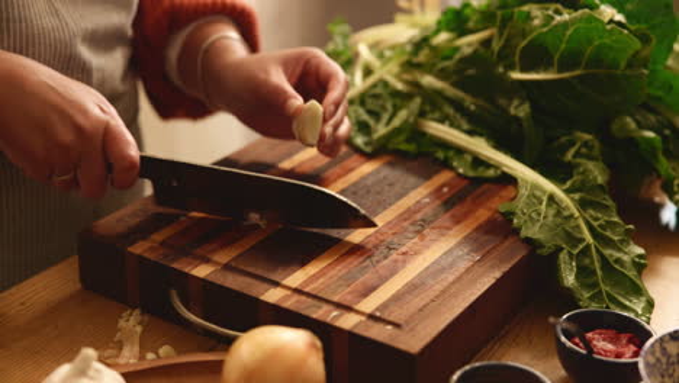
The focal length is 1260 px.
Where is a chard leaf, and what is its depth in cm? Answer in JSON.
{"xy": [572, 219], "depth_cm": 98.3}
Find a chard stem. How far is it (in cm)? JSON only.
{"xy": [501, 164], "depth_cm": 106.5}
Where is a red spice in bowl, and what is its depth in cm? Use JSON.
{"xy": [611, 343], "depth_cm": 86.3}
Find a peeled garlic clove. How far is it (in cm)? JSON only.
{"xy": [309, 124], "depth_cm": 101.6}
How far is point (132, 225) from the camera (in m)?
0.991
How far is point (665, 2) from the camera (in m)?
1.081
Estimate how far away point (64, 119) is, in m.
0.901
